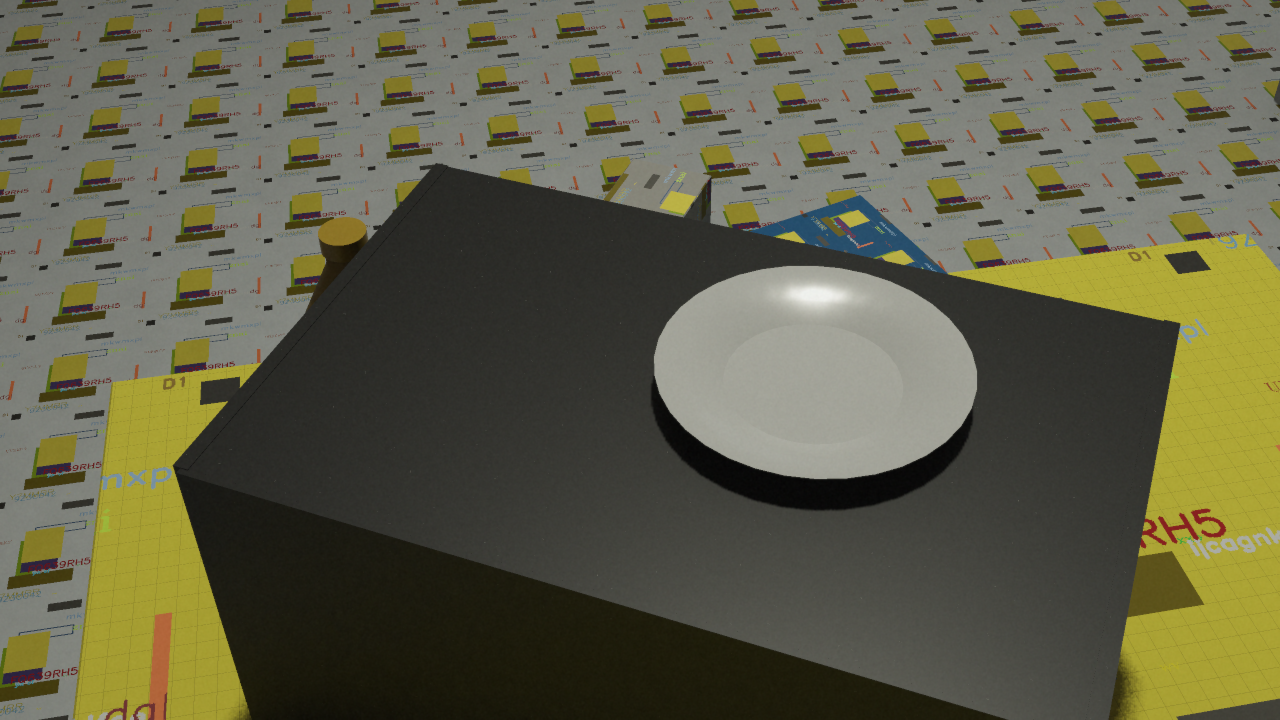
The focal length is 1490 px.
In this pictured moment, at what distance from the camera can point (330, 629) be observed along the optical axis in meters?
0.78

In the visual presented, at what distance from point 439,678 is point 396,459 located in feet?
0.39

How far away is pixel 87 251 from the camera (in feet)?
8.11

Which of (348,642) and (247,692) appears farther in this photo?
(247,692)

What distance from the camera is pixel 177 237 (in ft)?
8.20

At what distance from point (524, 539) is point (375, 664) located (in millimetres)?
140

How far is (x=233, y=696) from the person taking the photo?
0.93 meters

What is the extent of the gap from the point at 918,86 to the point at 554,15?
30.03 inches

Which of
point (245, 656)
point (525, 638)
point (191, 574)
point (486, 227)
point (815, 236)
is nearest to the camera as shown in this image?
point (525, 638)

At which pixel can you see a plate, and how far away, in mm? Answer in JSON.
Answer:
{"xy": [815, 372], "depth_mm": 786}

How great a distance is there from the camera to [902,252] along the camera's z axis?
1112mm

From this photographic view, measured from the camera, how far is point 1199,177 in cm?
259.1

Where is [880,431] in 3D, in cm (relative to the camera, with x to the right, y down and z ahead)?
(12.1, 3.6, 75.0)

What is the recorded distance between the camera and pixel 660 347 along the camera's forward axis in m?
0.78

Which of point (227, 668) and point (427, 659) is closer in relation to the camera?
point (427, 659)

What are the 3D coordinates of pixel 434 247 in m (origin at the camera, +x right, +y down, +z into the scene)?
(-0.121, -0.066, 0.880)

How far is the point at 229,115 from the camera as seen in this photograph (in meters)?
2.79

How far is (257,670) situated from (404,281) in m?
0.23
